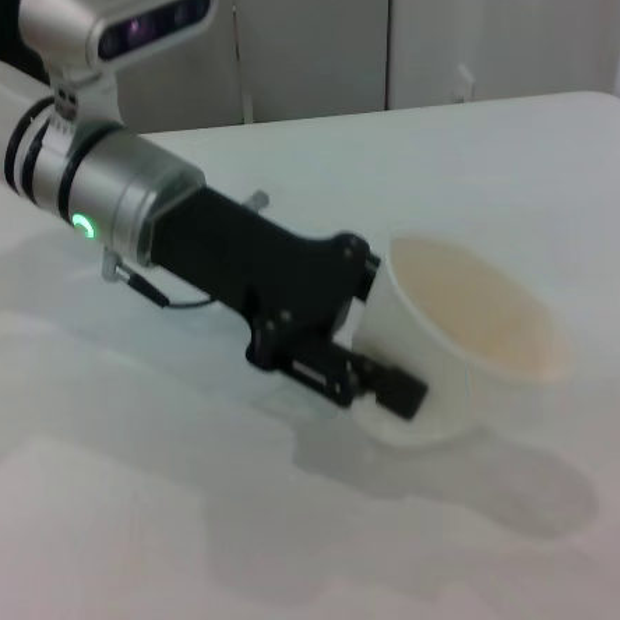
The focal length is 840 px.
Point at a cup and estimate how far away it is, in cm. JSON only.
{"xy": [464, 319], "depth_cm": 40.1}
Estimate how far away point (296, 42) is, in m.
1.525
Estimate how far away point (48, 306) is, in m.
0.538
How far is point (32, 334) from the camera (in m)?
0.516
